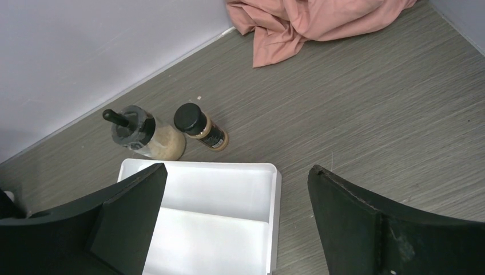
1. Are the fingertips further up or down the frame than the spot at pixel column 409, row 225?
The fingertips are further up in the frame.
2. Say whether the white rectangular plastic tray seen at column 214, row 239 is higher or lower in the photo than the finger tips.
In the photo, the white rectangular plastic tray seen at column 214, row 239 appears lower than the finger tips.
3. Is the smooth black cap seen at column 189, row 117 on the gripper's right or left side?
The lateral correction needed for the smooth black cap seen at column 189, row 117 is to the left.
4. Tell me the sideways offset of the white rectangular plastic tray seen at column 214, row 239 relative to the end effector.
The off-center distance of the white rectangular plastic tray from the gripper centerline is 33 mm left.
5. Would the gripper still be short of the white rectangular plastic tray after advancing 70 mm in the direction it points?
nope
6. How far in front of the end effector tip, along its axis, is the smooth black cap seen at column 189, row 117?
To be level with the smooth black cap seen at column 189, row 117, the gripper must still advance 150 mm.
